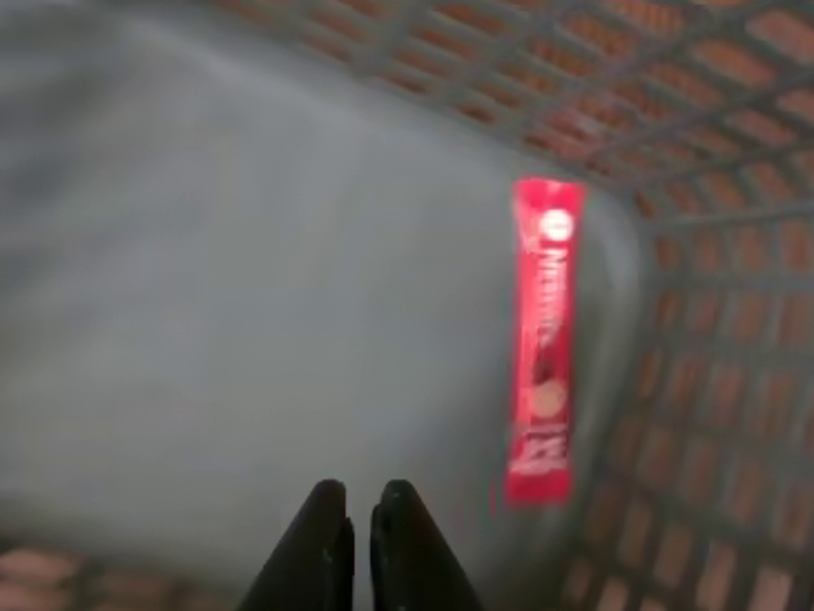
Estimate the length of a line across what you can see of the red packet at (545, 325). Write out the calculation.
Actual size ≈ 15.4 cm
Opposite edges: (542, 503), (549, 182)
Size in the image = √((549 - 542)² + (503 - 182)²) = 321 px
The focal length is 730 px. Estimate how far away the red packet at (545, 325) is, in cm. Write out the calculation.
Depth = focal length × actual size / size in the image = 730 × 15.4 / 321 = 35.0 cm
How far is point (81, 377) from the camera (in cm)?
29.6
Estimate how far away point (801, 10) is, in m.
0.182
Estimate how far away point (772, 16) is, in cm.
18.7
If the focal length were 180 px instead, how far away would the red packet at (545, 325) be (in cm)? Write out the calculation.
Depth = focal length × actual size / size in the image = 180 × 15.4 / 321 = 8.6 cm
